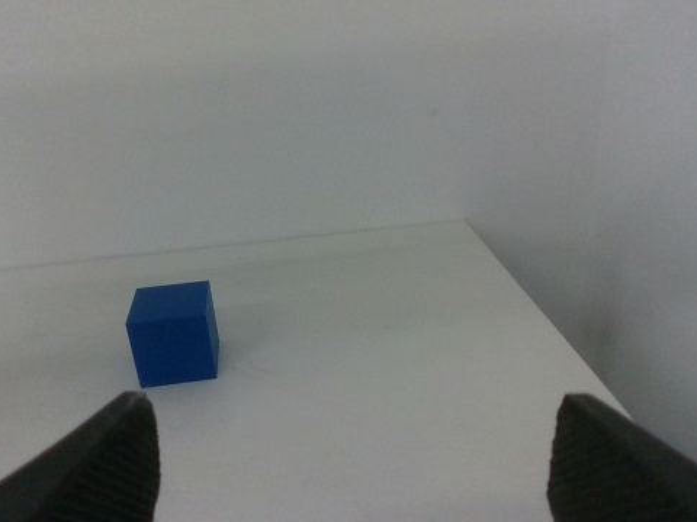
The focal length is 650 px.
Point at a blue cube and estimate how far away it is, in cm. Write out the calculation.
Position in the image: (172, 331)
Edges: (166, 286), (179, 382)
Size in the image = √((179 − 166)² + (382 − 286)²) = 97 px
Real size ≈ 6.8 cm
Depth = focal length × real size ÷ size in the image = 650 × 6.8 ÷ 97 = 45.6 cm
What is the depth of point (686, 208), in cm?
53.4
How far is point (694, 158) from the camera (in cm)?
51.4
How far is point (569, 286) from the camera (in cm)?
72.7
